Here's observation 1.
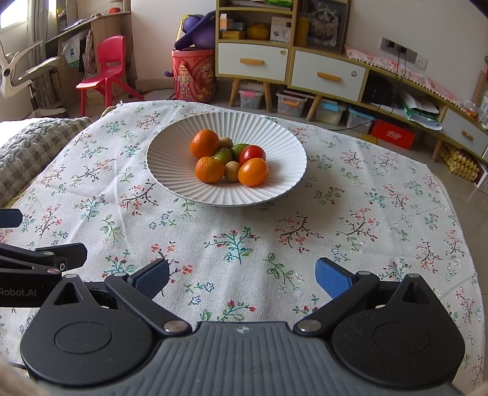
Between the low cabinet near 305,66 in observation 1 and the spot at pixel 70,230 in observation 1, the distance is 111.9 cm.
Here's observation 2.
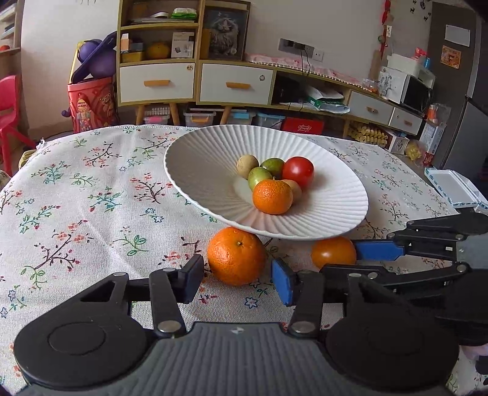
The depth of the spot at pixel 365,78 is 132.5 cm.
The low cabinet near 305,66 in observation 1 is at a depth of 91.7 cm.
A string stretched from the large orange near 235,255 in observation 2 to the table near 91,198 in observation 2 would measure 16.4 cm.
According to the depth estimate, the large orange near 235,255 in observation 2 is 14.1 cm from the camera.
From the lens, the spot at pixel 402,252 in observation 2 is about 13.8 cm away.
